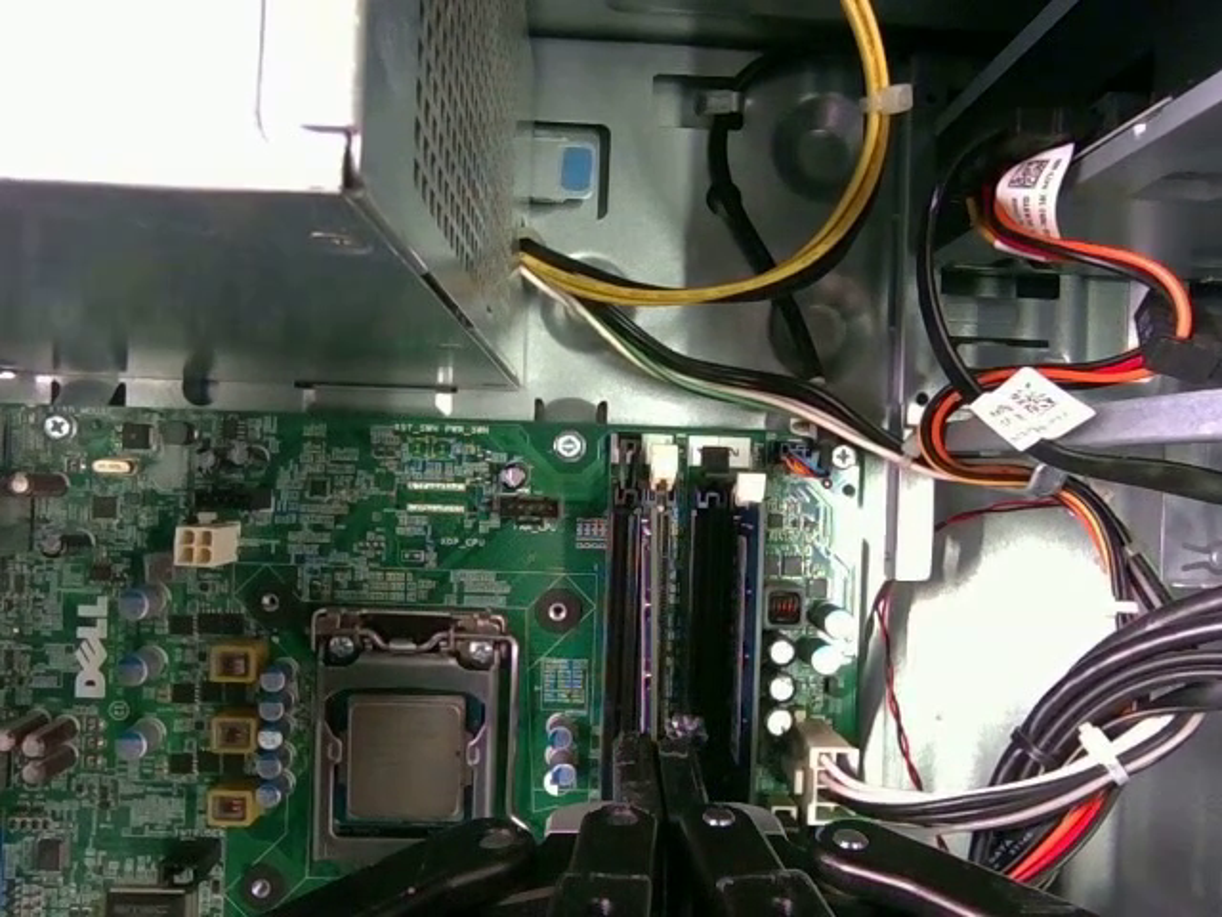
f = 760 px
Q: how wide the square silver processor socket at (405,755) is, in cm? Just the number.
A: 3.0
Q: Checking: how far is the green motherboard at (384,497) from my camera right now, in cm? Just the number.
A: 19.8
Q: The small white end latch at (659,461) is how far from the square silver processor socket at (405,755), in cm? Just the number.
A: 9.9
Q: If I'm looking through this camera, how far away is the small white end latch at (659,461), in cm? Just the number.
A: 19.2
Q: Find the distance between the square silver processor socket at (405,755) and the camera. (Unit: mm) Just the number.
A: 192
